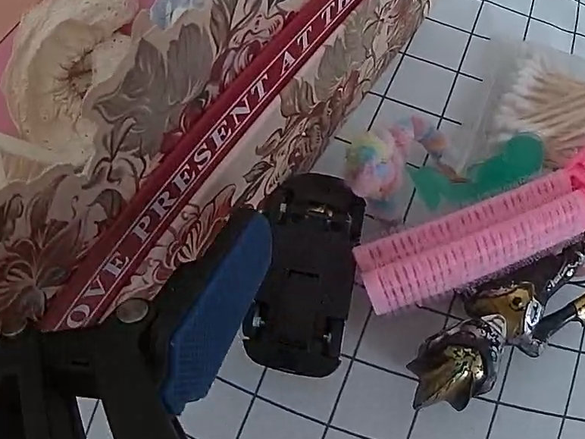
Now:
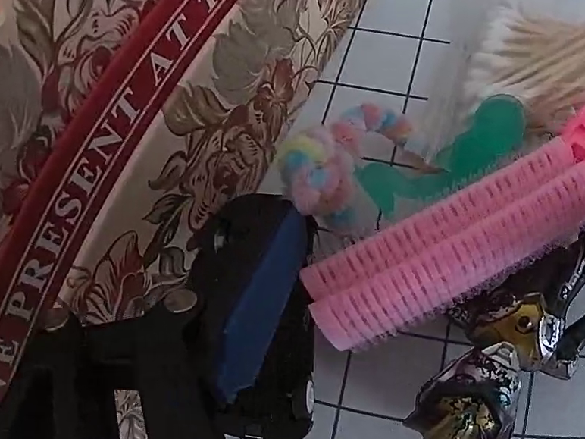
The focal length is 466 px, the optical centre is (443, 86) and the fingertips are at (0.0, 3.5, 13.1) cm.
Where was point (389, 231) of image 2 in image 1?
[429, 224]
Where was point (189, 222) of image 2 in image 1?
[265, 187]
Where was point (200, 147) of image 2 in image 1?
[291, 129]
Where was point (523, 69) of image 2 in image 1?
[542, 113]
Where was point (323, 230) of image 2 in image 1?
[366, 213]
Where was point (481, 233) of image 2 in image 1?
[497, 234]
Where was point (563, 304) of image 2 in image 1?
[546, 295]
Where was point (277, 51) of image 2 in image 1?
[354, 64]
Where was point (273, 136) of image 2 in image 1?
[331, 130]
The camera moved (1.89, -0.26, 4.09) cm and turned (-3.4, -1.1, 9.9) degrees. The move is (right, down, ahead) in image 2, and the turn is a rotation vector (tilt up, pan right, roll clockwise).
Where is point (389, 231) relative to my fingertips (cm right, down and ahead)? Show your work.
Match in image 1: (429, 224)
Lens distortion: small
Corrected for the turn = (429, 224) rotated by (3.4, 1.1, -9.9) degrees = (459, 194)
Shift in x = 459 − 389 = 70 px
Pixels from centre = 459 − 443 = 16 px
Depth = (focal length × move right − pixels from centre × move ahead) / shift = (466 × 1.89 − 16 × 4.09) / 70 = (880.74 − 65.44) / 70 = 815.3 / 70 = 11.6 cm
Right of the camera ≈ -1.4 cm
Down from the camera ≈ 3.8 cm
From the fingertips = (right, down, depth) − fingertips = (-1.4, 3.8, 11.6) − (0.0, 3.5, 13.1) = (-1.4, 0.3, -1.5) cm
Would the fingertips close on that exact spot? yes
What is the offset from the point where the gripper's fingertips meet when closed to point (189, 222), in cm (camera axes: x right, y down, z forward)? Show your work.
Match in image 1: (265, 187)
Lens distortion: too large to triangulate
Depth by eye ≈ 11.4 cm
Right of the camera ≈ -7.2 cm
Down from the camera ≈ 3.9 cm
From the fingertips = (right, down, depth) − fingertips = (-7.2, 3.9, 11.4) − (0.0, 3.5, 13.1) = (-7.2, 0.4, -1.7) cm
Would the fingertips close on that exact spot? no
